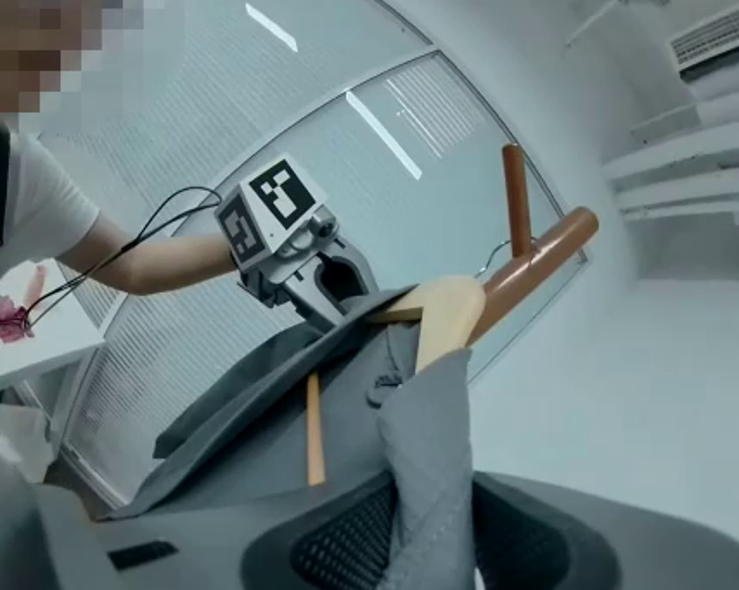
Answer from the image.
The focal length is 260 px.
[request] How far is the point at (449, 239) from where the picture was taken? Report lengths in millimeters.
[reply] The point at (449, 239) sits about 830 mm away.
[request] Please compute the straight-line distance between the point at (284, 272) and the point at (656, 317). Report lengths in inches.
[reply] About 44.7 in, straight-line.
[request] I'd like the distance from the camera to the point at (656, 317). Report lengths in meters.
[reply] Its depth is about 0.586 m.
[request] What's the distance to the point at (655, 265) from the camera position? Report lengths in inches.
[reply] It's 30.6 in away.
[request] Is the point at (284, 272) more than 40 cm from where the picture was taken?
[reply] nope
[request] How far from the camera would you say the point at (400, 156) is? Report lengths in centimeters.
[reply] It's 81.6 cm away.
